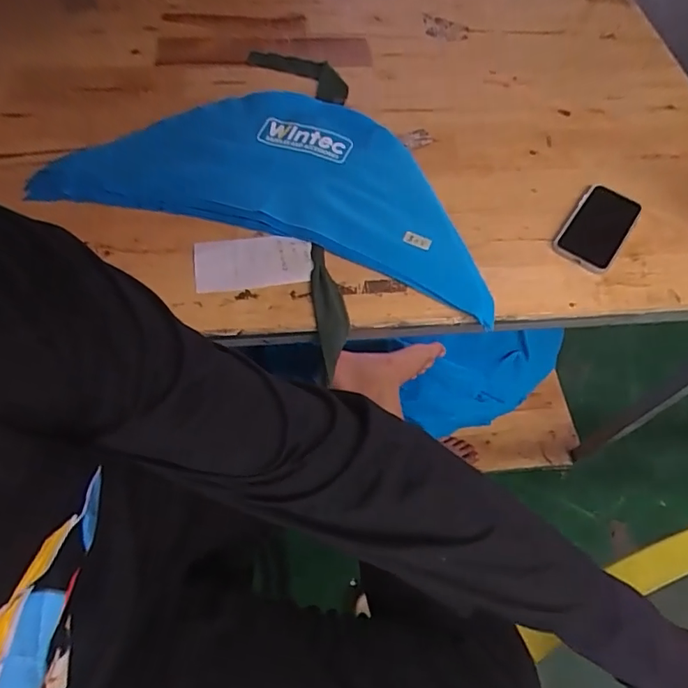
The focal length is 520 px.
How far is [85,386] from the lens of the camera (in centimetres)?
22.7

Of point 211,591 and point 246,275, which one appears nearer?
point 211,591

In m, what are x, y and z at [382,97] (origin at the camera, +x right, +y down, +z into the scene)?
(0.058, -0.374, 0.781)

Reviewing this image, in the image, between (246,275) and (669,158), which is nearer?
(246,275)

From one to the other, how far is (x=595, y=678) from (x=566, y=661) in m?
0.066

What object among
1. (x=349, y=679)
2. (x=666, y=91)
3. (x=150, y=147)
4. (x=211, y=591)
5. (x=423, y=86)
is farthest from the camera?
(x=666, y=91)

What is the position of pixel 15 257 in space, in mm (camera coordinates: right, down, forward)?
(-134, -35, 210)

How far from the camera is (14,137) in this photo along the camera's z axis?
703mm

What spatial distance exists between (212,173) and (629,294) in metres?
0.536

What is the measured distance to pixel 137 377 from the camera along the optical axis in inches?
9.41

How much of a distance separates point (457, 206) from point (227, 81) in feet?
1.334

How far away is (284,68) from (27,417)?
751 millimetres

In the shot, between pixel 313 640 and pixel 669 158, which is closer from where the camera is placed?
pixel 313 640

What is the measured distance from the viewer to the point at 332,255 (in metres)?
0.630

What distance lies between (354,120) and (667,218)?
442mm

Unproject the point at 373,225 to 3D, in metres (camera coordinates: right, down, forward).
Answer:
(0.036, -0.145, 0.632)

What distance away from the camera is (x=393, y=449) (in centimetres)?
30.9

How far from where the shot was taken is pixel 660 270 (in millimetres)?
648

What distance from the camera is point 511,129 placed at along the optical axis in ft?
2.499

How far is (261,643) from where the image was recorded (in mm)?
487

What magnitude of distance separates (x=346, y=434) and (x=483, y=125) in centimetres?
64.0

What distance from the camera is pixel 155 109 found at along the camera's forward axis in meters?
0.748

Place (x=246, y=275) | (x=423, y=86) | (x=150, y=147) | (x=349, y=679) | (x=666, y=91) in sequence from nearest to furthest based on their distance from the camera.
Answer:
(x=349, y=679), (x=246, y=275), (x=150, y=147), (x=423, y=86), (x=666, y=91)
